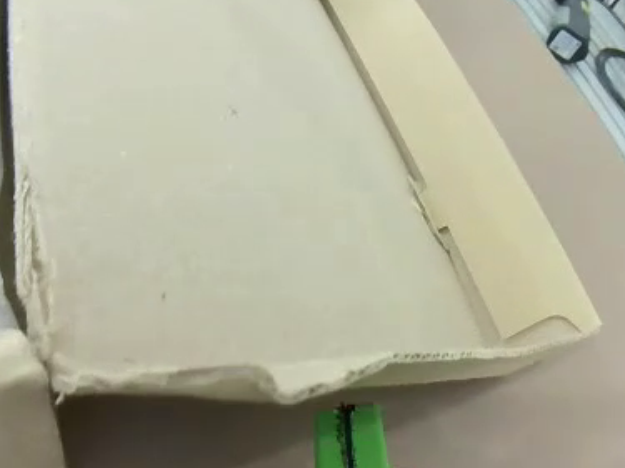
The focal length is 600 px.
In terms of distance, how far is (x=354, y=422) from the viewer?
5.04 inches

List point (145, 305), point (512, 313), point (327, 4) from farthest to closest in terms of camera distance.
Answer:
point (327, 4) → point (512, 313) → point (145, 305)

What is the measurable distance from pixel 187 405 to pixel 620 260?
9.93 inches

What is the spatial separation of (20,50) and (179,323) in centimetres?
5.4

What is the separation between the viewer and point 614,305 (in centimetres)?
28.9

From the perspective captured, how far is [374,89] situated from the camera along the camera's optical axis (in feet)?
0.992

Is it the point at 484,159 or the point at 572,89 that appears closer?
the point at 484,159

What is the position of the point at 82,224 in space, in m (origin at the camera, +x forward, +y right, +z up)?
(0.085, -0.034, 0.002)

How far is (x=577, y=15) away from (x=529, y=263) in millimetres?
600

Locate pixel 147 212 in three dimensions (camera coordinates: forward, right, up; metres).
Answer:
(0.100, -0.028, 0.004)

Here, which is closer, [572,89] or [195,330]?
[195,330]

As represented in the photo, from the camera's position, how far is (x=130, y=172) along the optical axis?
0.102m

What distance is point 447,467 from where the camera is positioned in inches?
8.16

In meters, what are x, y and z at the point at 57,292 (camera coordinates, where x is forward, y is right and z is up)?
(0.075, -0.034, -0.007)

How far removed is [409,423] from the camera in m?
0.212

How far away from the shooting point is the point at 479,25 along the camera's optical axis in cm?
39.3

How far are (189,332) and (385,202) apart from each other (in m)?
0.142

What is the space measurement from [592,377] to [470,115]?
136 millimetres

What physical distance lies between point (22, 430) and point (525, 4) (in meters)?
0.771

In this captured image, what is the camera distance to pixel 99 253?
85 mm

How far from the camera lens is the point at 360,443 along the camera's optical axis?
0.121m

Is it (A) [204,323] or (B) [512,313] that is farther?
(B) [512,313]

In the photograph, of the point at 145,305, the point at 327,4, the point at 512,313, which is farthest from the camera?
the point at 327,4
